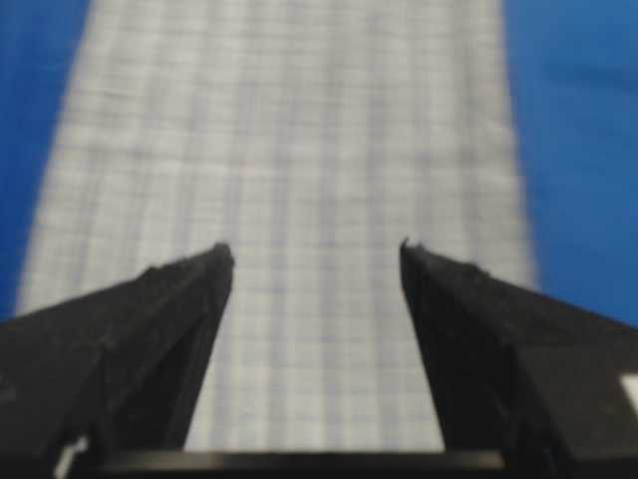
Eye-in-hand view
Question: Need depth of point x=532, y=121 from the camera. [inches] Digits only.
Answer: 13.7

Question: point x=318, y=438 or point x=528, y=205 nearer to camera
Answer: point x=318, y=438

Question: What's the camera depth reading for point x=124, y=269, in inches? Digits only.
Answer: 12.5

